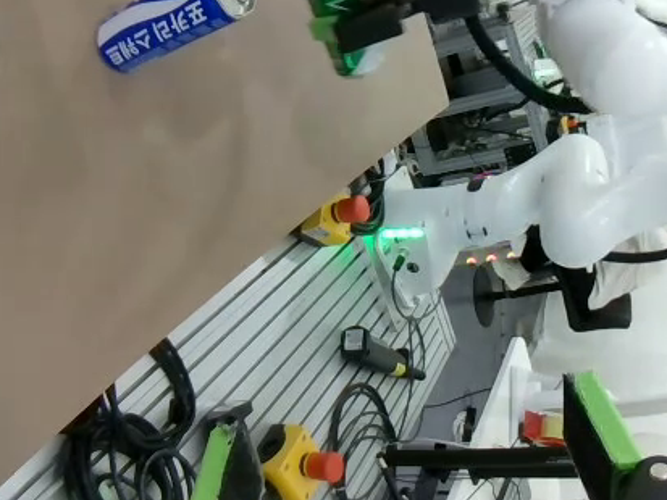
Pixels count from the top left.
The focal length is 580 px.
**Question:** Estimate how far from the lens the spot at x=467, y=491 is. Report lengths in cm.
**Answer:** It's 97.9 centimeters away.

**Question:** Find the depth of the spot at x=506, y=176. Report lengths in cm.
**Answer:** Approximately 94.3 centimeters.

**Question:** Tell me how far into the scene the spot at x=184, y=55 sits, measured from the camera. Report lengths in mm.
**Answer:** Roughly 497 millimeters.

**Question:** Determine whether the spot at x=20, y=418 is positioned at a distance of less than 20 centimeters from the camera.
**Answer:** No

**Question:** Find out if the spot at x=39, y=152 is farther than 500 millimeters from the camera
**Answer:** No

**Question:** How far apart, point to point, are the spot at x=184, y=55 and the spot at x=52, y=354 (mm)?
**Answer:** Best guess: 282 millimeters.

